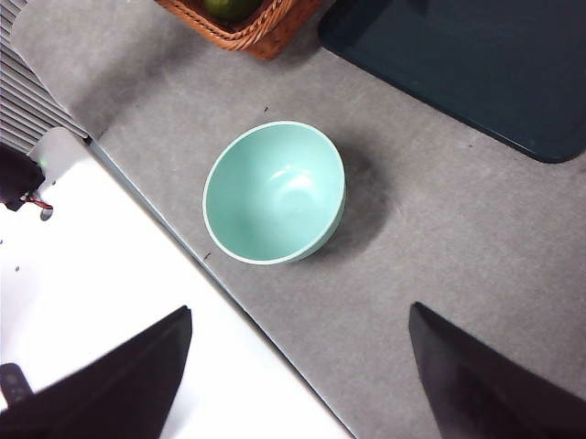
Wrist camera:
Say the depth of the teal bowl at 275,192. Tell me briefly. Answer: Estimated at 37.8 cm.
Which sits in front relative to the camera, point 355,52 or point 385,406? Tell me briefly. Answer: Should be point 385,406.
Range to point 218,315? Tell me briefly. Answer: The camera is 36.5 cm from point 218,315.
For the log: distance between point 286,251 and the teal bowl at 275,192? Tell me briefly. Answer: About 6.3 cm.
